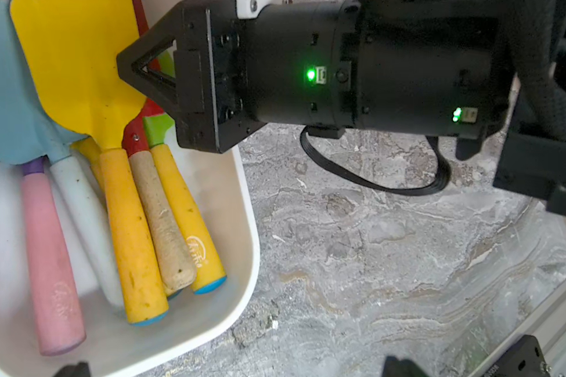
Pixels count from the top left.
(1) Which edge of the image, left or right, is the yellow shovel at (75, 53) closer to than the gripper is?
Solution: Left.
(2) Pushing it toward the image centre, which direction does the yellow shovel at (75, 53) go: right or left?
Solution: Right.
